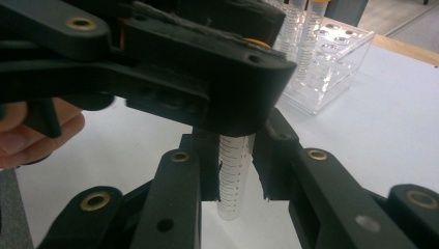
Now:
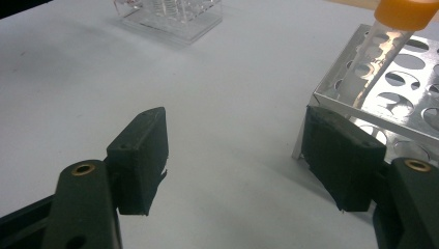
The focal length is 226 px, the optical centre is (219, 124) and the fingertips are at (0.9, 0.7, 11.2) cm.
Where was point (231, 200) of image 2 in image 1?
out of view
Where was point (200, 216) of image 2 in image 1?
out of view
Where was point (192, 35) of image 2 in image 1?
[320, 106]
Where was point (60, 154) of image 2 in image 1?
out of view
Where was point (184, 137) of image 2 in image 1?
out of view
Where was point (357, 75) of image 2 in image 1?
out of view
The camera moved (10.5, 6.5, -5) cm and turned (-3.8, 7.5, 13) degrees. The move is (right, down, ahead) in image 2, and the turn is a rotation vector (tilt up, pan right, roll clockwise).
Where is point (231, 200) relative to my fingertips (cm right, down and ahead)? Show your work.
Match in image 1: out of view, so can't triangulate
Depth by eye: about 17.0 cm
Right of the camera = (x - centre x) * depth / focal length = (231 - 219) * 17.0 / 226 = 0.9 cm
Down from the camera = (y - centre y) * depth / focal length = (200 - 124) * 17.0 / 226 = 5.7 cm
Offset = (right, down, depth) - fingertips = (0.9, 5.7, 17.0) - (0.9, 0.7, 11.2) = (0.0, 5.0, 5.8) cm
If I closed now, would that point be between the fingertips? no
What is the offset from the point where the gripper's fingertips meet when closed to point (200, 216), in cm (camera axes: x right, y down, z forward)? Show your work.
Match in image 1: out of view, so can't triangulate
Depth by eye: about 16.3 cm
Right of the camera = (x - centre x) * depth / focal length = (200 - 219) * 16.3 / 226 = -1.4 cm
Down from the camera = (y - centre y) * depth / focal length = (216 - 124) * 16.3 / 226 = 6.6 cm
Offset = (right, down, depth) - fingertips = (-1.4, 6.6, 16.3) - (0.9, 0.7, 11.2) = (-2.3, 5.9, 5.1) cm
If I closed now, would that point be between the fingertips? no
